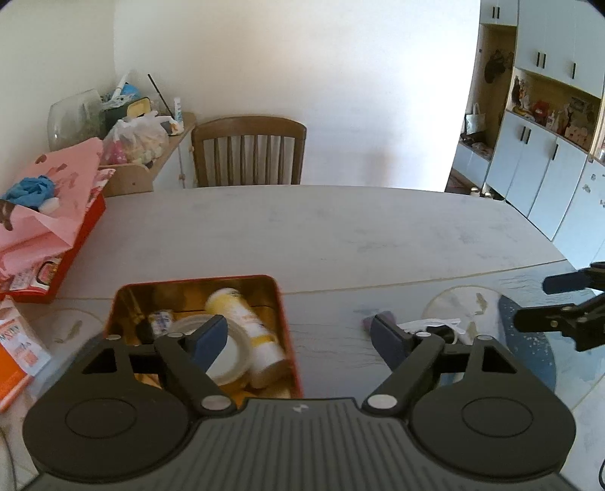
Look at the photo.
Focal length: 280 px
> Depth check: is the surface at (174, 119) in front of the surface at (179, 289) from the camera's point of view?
No
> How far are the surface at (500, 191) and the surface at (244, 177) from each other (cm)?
About 236.8cm
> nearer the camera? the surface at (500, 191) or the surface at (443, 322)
The surface at (443, 322)
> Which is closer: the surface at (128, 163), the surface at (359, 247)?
The surface at (359, 247)
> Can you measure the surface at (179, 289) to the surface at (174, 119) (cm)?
About 83.5cm
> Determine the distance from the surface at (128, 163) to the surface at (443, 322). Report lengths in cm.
About 66.8cm
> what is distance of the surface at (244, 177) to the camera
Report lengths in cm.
About 115.7cm
